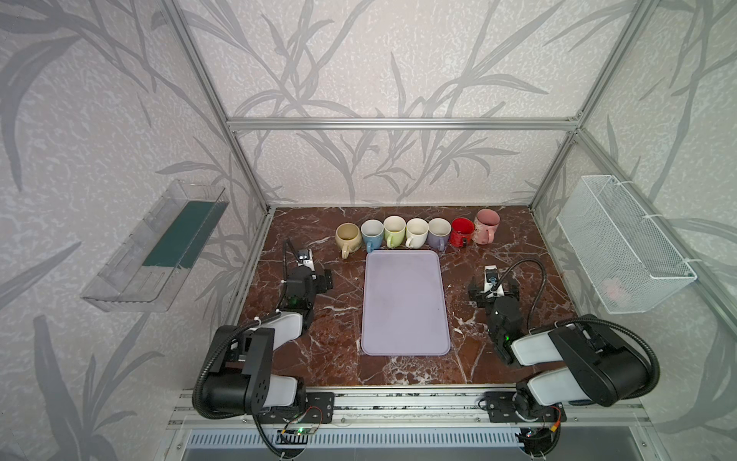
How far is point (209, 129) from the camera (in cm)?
90.7
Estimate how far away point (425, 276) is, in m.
1.011
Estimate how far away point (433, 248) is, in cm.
109.0
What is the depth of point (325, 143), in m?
1.045
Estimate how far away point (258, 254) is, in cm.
110.2
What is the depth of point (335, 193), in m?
1.235
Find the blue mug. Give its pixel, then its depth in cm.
(372, 230), 106.4 cm
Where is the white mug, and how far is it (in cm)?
(417, 229), 107.6 cm
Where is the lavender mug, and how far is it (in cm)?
(439, 228), 107.9 cm
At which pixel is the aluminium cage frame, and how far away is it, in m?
(234, 124), 0.959 m
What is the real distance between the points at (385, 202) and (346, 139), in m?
0.344
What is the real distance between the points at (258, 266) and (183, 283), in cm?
42.2
